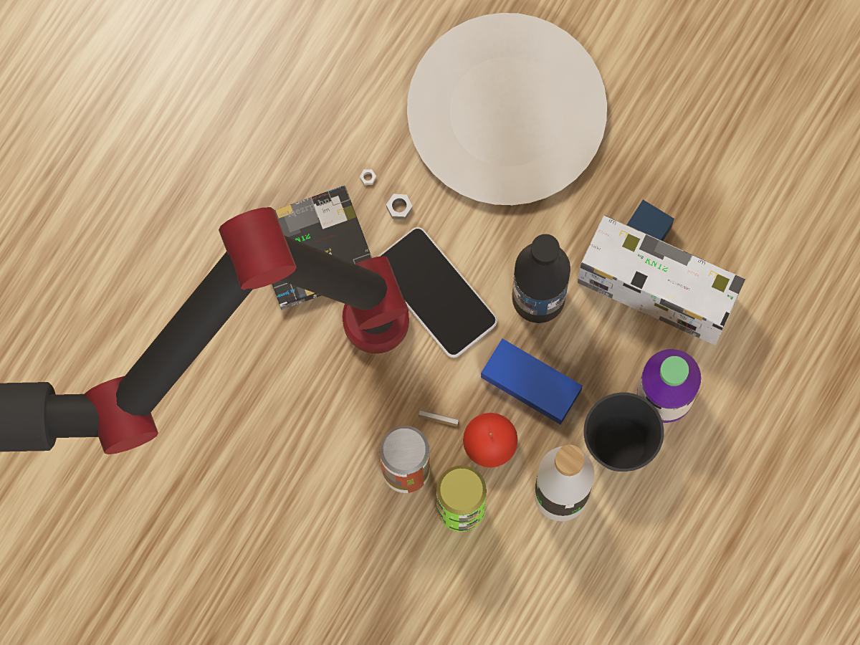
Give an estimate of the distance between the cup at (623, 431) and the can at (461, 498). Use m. 0.24 m
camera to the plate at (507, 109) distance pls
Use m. 3.36 m
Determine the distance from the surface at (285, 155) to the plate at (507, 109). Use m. 0.26 m
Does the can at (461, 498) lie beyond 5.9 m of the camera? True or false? false
